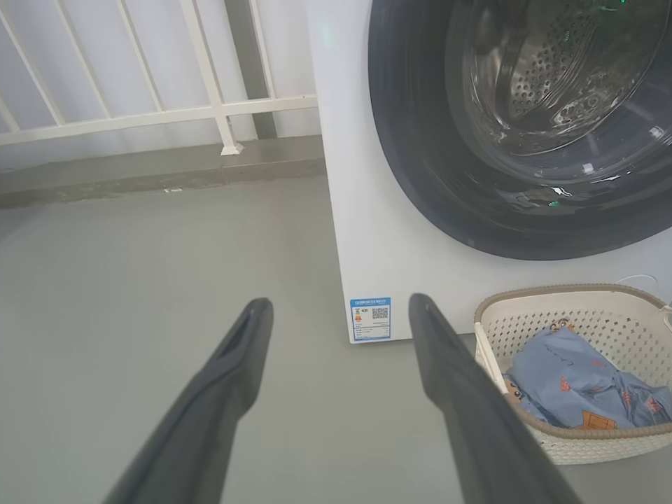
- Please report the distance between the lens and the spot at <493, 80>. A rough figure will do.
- Around 39 cm.
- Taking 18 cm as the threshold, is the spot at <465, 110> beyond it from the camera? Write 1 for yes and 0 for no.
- 1
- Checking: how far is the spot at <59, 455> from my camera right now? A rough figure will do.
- Looks like 52 cm.
